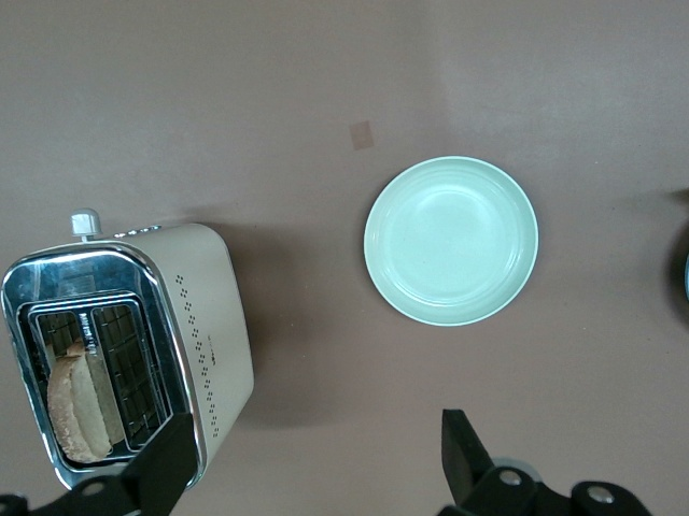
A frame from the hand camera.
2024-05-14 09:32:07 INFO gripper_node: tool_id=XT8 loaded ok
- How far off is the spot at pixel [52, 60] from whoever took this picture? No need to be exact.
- about 19 inches
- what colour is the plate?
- The plate is pale green.
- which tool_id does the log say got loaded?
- The loaded tool_id is XT8.
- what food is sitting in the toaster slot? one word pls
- Bread
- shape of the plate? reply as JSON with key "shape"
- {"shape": "round"}
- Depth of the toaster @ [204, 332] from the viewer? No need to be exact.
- about 16 inches
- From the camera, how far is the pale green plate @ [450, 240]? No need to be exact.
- about 20 inches
